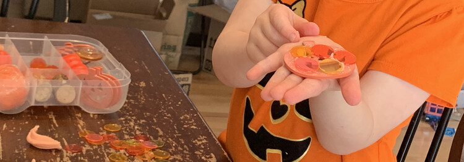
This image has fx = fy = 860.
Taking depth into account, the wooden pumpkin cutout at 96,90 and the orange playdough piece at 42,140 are 134 millimeters apart.
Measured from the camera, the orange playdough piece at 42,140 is 969 millimeters away.
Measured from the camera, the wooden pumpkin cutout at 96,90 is 1084 millimeters away.
